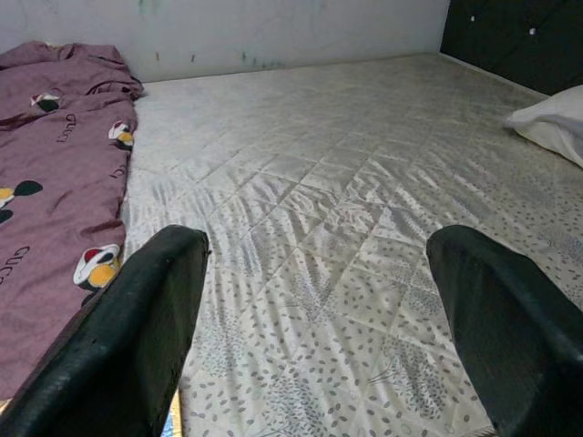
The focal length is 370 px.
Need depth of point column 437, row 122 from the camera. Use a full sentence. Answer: From the viewpoint of this photo, point column 437, row 122 is 102.2 cm away.
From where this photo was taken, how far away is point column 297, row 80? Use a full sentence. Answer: Relative to the camera, point column 297, row 80 sits at a depth of 130.4 cm.
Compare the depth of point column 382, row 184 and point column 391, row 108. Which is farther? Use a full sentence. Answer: Ranking point column 382, row 184 and point column 391, row 108 by depth, the farther comes out as point column 391, row 108.
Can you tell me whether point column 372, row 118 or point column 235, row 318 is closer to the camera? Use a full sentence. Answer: Between point column 235, row 318 and point column 372, row 118, the nearer to the camera turns out to be point column 235, row 318.
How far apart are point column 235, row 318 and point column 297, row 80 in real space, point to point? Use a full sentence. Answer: A string stretched from point column 235, row 318 to point column 297, row 80 would measure 100.3 cm.
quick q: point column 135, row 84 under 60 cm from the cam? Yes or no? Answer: no
